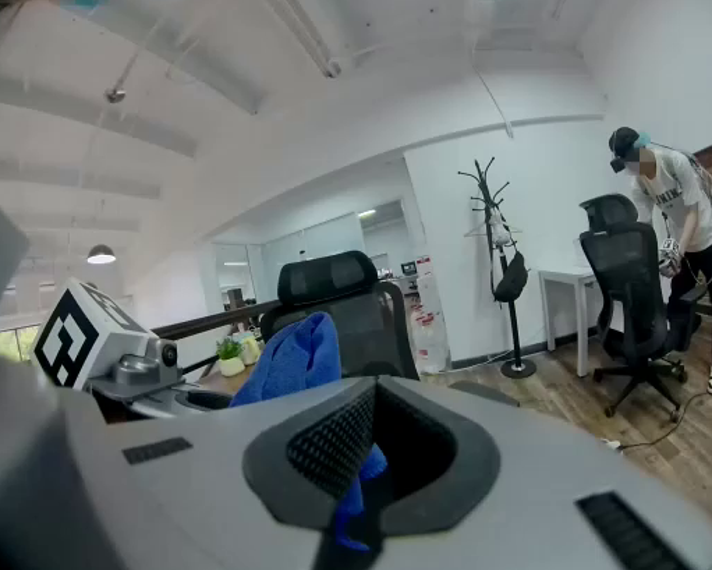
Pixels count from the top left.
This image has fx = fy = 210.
- Which one is more in the foreground, point <541, 278> or point <417, 340>?
- point <541, 278>
- Judging by depth only, is point <300, 112> nearer to the viewer than point <477, 212>?
- nope
- depth check: point <390, 193> vs point <457, 181>, which is farther
- point <390, 193>
- From this vantage point, how far off is point <443, 251> in meters?
- about 1.7 metres
